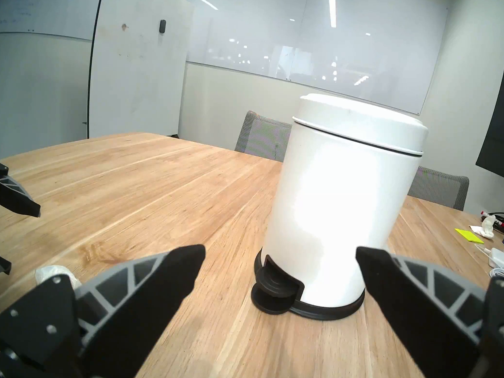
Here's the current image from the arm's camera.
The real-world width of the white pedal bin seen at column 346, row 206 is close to 0.150 meters.
